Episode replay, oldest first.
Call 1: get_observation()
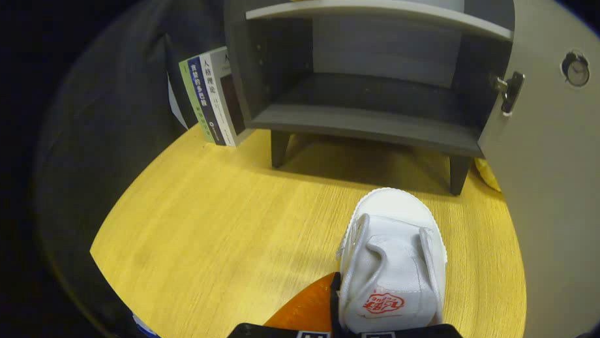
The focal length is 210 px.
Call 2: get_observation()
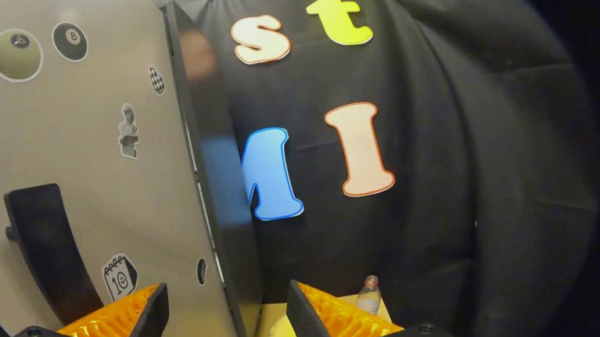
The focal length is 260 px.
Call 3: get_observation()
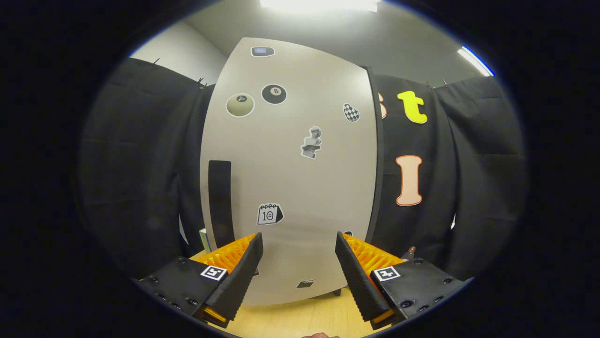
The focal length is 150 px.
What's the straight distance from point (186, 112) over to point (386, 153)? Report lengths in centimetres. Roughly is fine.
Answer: around 124 cm
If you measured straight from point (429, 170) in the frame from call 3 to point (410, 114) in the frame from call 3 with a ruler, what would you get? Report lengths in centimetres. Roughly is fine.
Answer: around 40 cm
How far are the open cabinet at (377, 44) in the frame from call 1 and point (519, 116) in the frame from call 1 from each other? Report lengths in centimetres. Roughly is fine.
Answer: around 39 cm
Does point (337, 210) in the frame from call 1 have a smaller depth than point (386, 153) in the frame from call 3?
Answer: yep
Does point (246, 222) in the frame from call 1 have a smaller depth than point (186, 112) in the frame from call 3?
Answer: yep
